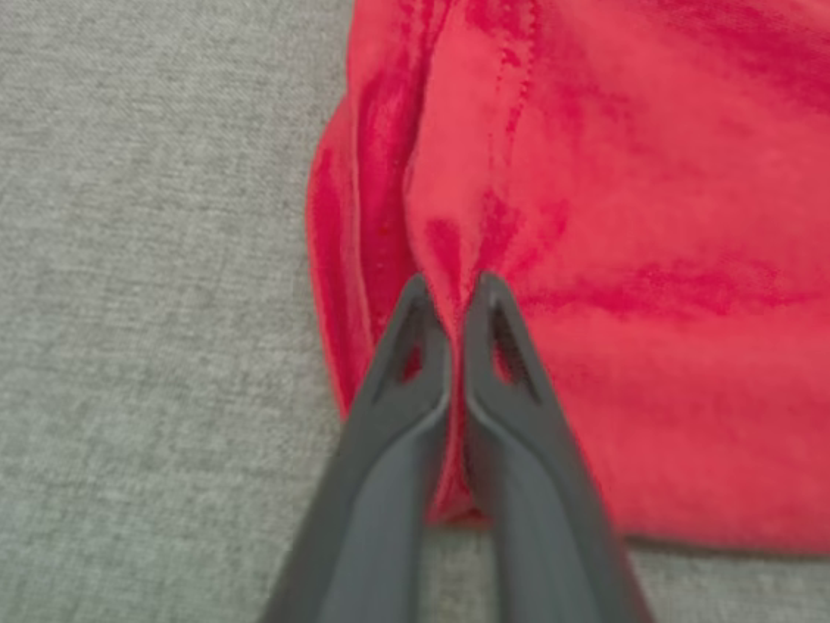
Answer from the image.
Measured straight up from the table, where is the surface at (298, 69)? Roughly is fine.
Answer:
0.00 m
